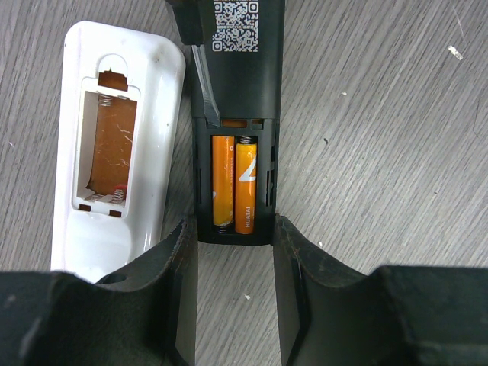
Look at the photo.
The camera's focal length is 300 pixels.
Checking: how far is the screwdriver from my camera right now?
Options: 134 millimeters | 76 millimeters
76 millimeters

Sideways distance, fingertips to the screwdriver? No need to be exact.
10 millimeters to the left

